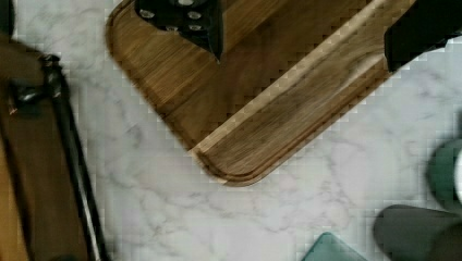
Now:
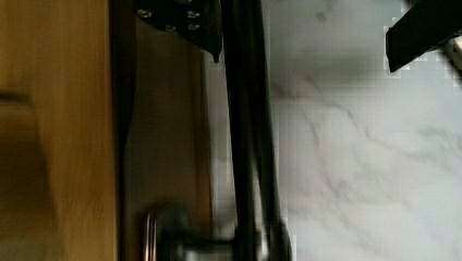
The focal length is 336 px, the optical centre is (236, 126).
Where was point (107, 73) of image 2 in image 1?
[16, 220]
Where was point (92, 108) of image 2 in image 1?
[12, 235]
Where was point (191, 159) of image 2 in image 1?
[73, 234]
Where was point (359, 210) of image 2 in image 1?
[166, 241]
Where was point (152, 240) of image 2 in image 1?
out of view
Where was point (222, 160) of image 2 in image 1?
hidden
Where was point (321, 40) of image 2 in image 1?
[137, 157]
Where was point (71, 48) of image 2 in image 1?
[1, 212]
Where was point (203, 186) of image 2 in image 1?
[85, 245]
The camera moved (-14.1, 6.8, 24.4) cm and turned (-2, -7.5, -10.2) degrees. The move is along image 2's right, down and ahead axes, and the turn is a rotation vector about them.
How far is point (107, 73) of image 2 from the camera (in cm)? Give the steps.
Same point in image 1: (16, 220)
Lens distortion: small
With the camera's turn undone = (16, 220) rotated by (2, 7.5, 10.2) degrees = (65, 168)
Disparity in y = 168 - 73 = 95 px
Pixels from centre = 168 - 126 = 42 px
Depth = (focal length · move down - pixels from centre · move ahead) / disparity = (336 · 6.8 - 42 · 24.4) / 95 = (2284.8 - 1024.8) / 95 = 1260 / 95 = 13.3 cm
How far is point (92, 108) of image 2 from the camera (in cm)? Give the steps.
Same point in image 1: (12, 235)
Lens distortion: small
With the camera's turn undone = (12, 235) rotated by (2, 7.5, 10.2) degrees = (59, 181)
Disparity in y = 181 - 108 = 73 px
Pixels from centre = 181 - 126 = 55 px
Depth = (focal length · move down - pixels from centre · move ahead) / disparity = (336 · 6.8 - 55 · 24.4) / 73 = (2284.8 - 1342) / 73 = 942.8 / 73 = 12.9 cm
